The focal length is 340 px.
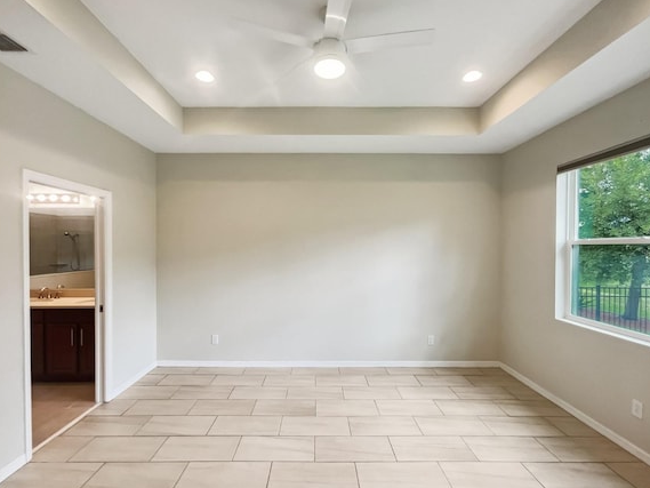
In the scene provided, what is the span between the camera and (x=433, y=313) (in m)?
4.30

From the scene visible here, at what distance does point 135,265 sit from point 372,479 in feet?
10.5

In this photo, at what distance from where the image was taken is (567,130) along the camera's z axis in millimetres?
3225

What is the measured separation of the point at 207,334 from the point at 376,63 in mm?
3547

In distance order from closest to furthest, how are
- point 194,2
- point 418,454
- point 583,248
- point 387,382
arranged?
point 194,2 → point 418,454 → point 583,248 → point 387,382

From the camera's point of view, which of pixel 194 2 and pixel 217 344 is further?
pixel 217 344

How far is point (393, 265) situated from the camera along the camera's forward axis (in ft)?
14.1

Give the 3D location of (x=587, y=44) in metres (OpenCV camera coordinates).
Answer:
(1.63, -1.24, 2.17)

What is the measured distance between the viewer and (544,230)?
354cm

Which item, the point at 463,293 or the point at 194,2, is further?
the point at 463,293

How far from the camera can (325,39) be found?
2.16 meters

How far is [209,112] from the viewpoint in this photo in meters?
3.55

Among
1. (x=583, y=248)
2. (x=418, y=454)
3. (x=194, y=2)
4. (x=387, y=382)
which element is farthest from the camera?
(x=387, y=382)

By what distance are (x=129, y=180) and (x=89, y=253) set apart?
146 centimetres

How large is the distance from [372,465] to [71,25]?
10.9 ft

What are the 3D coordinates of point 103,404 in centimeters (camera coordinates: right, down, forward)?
(-214, 155, 319)

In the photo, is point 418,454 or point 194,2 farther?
point 418,454

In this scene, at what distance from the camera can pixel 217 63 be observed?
268 cm

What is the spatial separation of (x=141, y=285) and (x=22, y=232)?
1709 millimetres

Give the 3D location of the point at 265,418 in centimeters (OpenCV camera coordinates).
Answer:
(-53, 154, 294)

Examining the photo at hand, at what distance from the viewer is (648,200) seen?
253 centimetres

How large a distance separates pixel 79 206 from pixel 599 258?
5.71m

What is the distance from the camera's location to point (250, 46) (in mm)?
2462
